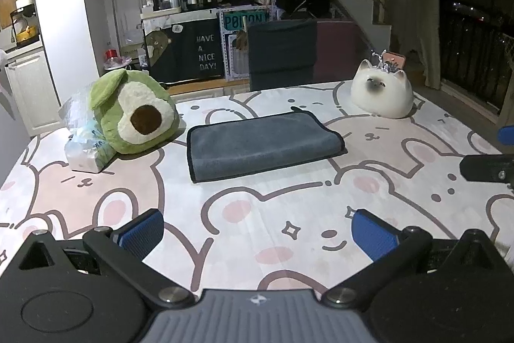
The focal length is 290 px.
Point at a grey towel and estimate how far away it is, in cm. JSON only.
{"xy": [263, 144], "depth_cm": 58.2}
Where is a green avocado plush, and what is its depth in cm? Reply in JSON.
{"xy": [132, 111], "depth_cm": 55.5}
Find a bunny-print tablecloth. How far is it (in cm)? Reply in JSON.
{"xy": [220, 209], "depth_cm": 44.6}
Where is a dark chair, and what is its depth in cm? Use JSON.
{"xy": [282, 57], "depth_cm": 142.3}
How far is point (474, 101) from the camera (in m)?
2.26
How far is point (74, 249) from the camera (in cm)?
8.3
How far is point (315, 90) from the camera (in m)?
0.83
